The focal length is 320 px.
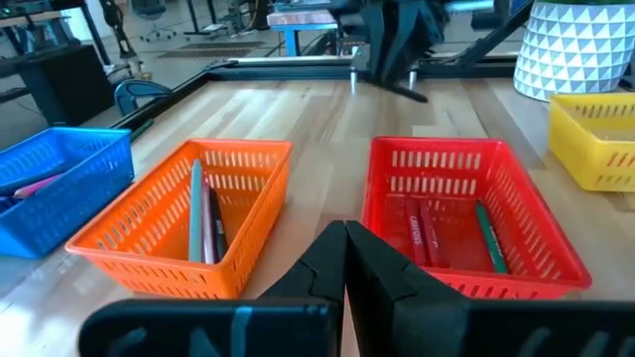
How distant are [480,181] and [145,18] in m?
5.60

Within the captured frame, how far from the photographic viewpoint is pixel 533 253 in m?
0.20

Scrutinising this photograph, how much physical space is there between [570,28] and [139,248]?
21.39 inches

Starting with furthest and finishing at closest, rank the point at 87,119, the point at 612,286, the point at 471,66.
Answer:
the point at 87,119 → the point at 471,66 → the point at 612,286

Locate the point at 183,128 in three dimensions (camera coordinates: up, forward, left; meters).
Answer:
(0.080, 0.485, 0.207)

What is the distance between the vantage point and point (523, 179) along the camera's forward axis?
22.6 cm

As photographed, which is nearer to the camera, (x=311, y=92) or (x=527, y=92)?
(x=527, y=92)

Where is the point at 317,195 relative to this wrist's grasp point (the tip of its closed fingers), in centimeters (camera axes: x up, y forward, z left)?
(0.5, 21.0, 1.3)

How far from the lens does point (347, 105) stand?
20.03 inches

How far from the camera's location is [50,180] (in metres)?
0.29

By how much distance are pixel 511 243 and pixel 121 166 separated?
373 mm

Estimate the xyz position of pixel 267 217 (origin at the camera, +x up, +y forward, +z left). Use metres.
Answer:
(-0.029, 0.258, 0.042)

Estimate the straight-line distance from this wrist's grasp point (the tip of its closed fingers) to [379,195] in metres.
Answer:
0.16

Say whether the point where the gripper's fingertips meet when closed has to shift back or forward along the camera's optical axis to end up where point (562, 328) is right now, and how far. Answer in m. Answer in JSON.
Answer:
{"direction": "back", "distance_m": 0.074}

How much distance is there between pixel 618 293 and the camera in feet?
0.68

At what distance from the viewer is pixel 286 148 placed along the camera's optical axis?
0.29 meters

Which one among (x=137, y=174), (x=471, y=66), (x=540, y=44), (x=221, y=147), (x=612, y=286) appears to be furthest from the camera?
(x=471, y=66)

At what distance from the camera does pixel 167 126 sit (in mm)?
493

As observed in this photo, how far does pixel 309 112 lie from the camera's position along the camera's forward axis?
0.50 meters

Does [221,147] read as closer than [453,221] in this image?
No

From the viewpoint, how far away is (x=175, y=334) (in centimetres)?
3.4

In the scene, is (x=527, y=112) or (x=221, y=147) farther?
(x=527, y=112)

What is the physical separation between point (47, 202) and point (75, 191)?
2.7 centimetres

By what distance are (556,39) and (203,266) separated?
505mm

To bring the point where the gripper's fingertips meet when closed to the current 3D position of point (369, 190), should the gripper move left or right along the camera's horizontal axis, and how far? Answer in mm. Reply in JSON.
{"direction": "right", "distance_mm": 25}

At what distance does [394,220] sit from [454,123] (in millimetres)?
221

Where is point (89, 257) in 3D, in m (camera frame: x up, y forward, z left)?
(-0.048, 0.203, 0.146)
